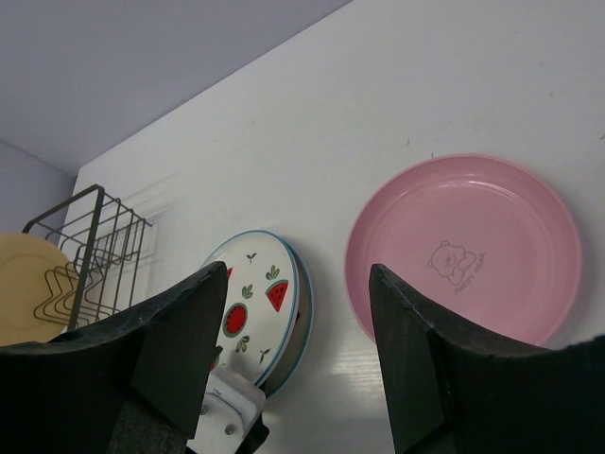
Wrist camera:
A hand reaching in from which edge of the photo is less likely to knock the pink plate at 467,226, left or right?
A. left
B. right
A. left
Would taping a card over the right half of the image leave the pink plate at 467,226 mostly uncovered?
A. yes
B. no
B. no
